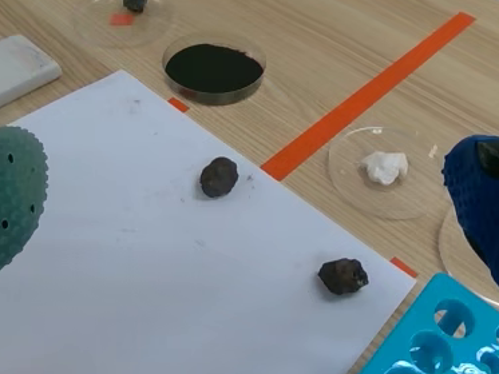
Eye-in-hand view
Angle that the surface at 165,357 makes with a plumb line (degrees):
90
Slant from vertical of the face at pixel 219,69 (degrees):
89
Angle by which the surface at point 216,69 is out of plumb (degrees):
89
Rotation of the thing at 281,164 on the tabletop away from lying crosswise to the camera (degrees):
46
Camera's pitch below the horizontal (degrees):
51
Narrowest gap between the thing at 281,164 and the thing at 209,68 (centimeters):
6.0
